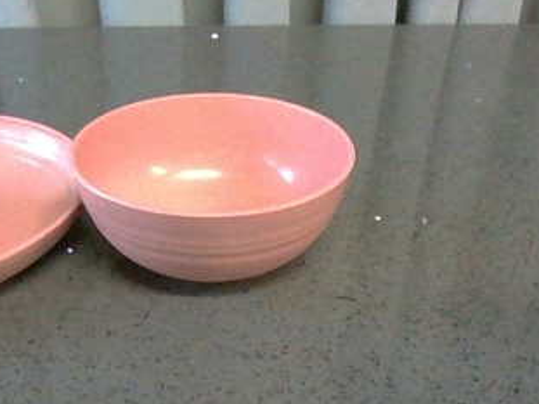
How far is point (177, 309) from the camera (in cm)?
31.2
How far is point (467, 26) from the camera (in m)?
0.70
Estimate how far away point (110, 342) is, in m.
0.29
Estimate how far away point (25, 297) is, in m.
0.32
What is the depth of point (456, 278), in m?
0.33
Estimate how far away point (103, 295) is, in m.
0.32
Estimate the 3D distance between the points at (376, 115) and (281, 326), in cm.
27.4
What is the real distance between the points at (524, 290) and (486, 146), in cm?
16.9
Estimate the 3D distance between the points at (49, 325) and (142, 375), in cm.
5.5
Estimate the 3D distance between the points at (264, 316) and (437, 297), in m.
0.08
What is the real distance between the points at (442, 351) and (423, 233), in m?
0.10
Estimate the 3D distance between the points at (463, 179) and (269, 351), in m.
0.21
